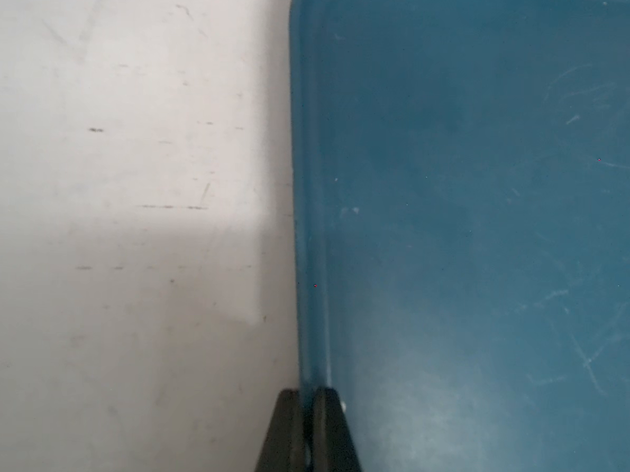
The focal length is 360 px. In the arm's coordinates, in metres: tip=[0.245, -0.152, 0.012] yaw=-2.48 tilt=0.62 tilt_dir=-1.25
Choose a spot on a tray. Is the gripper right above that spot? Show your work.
Tray: at (562, 109)
Where the gripper would land: (314, 403)
Offset right in the image: about 0.085 m
Offset up in the image: about 0.082 m
Image right, in the arm's axes = (cos(yaw), sin(yaw)) = (cos(-2.48), sin(-2.48)) = (-0.789, -0.614)
Image up, in the arm's axes = (-sin(yaw), cos(yaw)) = (0.614, -0.789)
Move = offset right * image right + offset up * image up = 0.085 * (-0.789, -0.614) + 0.082 * (0.614, -0.789) = (-0.017, -0.117) m
Target = tip + move = (0.245, -0.152) + (-0.017, -0.117) = (0.228, -0.269) m
Distance to move = sqrt((-0.017)^2 + (-0.117)^2) = 0.118 m
Lined up (within 0.02 m)? 0.118 >= 0.02, so no
